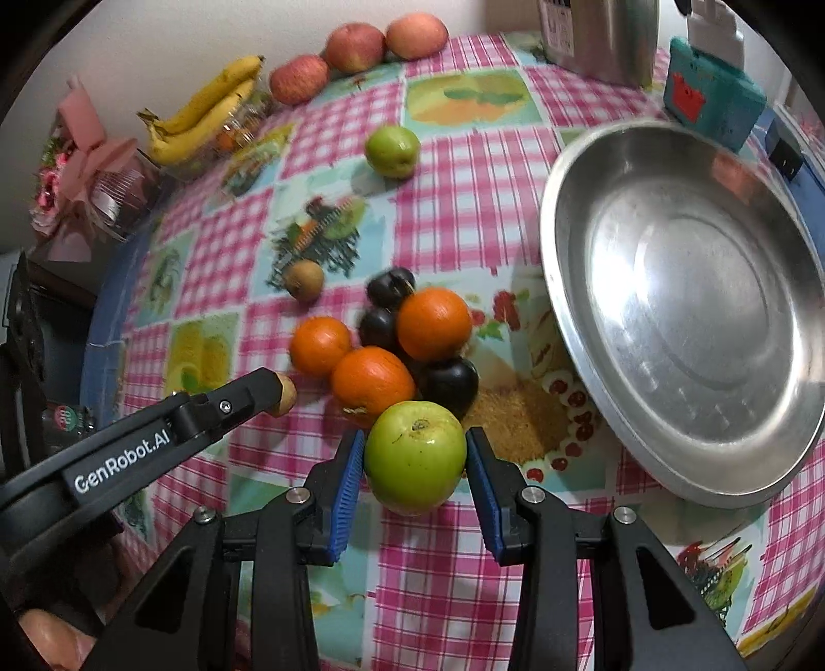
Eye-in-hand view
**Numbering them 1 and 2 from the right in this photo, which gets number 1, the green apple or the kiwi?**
the green apple

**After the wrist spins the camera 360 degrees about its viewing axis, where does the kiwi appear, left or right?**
left

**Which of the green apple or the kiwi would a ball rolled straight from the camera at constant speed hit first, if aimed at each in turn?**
the green apple

